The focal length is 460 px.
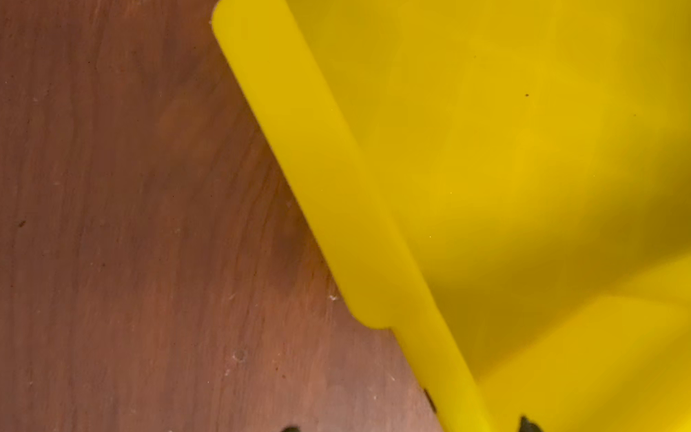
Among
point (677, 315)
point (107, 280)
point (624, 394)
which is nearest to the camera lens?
point (624, 394)

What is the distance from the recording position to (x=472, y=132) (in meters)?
0.22

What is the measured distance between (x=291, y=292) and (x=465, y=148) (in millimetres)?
101

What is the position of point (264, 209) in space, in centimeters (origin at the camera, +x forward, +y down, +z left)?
(21.6, -0.4, 3.5)

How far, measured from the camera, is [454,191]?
0.21 meters

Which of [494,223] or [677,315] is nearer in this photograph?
[677,315]

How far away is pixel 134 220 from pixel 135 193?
0.42 inches

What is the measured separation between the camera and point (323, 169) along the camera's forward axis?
12.0 centimetres

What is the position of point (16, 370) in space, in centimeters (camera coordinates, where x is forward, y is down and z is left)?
(20.6, 5.5, 12.6)

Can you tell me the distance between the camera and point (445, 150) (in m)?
0.21

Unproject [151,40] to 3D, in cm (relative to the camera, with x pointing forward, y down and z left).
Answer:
(21.6, -7.4, 8.4)

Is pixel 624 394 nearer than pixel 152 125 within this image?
Yes

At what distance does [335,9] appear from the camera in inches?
8.43

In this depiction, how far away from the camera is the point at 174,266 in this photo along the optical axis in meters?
0.21

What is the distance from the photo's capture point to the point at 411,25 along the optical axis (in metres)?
0.22

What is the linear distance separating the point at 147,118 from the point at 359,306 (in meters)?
0.14

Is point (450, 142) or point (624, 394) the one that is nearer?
point (624, 394)

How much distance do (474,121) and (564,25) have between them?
0.07 meters

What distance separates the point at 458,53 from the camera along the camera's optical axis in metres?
0.22

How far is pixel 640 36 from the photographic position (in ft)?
0.74

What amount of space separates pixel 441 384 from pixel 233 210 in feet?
0.42

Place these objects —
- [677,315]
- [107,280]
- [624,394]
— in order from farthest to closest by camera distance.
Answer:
[107,280] → [677,315] → [624,394]

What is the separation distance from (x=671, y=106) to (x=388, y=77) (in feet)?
0.51
